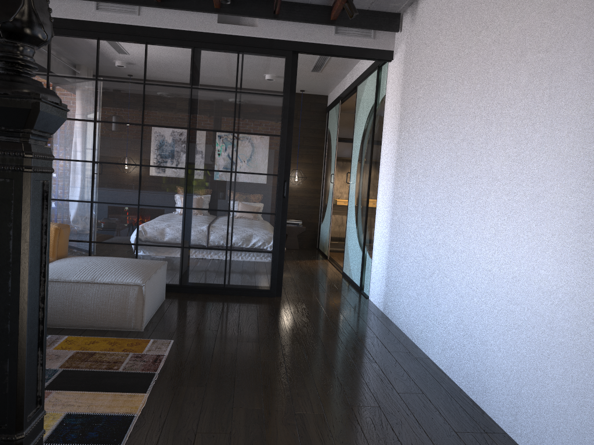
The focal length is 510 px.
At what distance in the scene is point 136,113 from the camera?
4770 mm

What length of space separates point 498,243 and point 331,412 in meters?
1.21

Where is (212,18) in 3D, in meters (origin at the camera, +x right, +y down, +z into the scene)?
(-0.78, -1.91, 4.73)

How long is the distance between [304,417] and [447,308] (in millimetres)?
1269

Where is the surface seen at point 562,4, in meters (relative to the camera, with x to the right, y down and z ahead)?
(1.15, -0.96, 2.22)

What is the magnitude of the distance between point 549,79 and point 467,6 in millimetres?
1196

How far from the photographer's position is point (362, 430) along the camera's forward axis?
238cm

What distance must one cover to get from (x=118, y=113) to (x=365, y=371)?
326 cm

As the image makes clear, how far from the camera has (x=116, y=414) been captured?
2340 millimetres

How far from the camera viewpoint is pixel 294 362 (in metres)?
3.23

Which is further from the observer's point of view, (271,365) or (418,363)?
(418,363)

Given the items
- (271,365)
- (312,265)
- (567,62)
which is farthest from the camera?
(312,265)

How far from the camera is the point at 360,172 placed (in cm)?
600

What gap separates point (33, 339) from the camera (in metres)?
1.27

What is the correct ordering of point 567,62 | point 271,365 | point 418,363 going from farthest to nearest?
1. point 418,363
2. point 271,365
3. point 567,62

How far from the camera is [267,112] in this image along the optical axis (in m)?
4.88

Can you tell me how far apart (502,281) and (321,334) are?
1632mm

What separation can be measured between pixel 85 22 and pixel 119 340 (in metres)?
2.97

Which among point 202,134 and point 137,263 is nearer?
point 137,263

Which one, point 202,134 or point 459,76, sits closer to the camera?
point 459,76

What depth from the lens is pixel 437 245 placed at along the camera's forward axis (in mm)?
3488

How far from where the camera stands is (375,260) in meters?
5.11

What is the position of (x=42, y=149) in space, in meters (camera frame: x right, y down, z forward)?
(-0.61, -0.18, 1.24)
